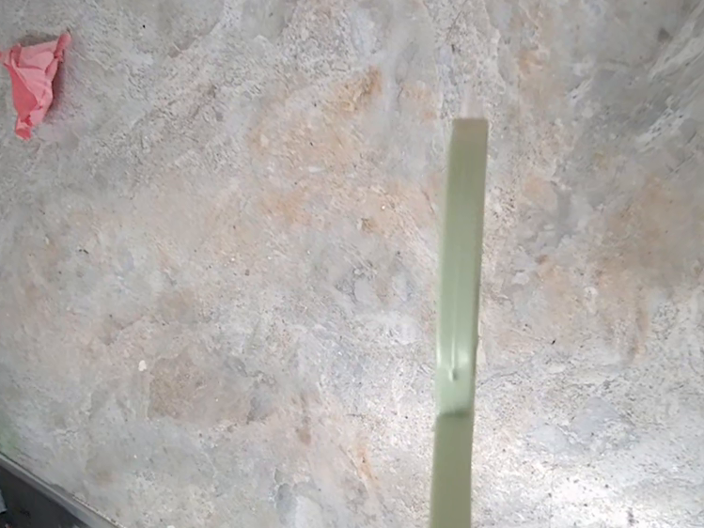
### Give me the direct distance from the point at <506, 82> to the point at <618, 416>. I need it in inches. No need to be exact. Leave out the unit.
6

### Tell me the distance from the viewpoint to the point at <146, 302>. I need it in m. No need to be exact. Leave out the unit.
0.43

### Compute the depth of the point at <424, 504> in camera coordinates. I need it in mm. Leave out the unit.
325

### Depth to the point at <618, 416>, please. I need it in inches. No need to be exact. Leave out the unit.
10

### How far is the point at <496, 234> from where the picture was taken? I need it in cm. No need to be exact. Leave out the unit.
29

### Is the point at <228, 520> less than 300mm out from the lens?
nope

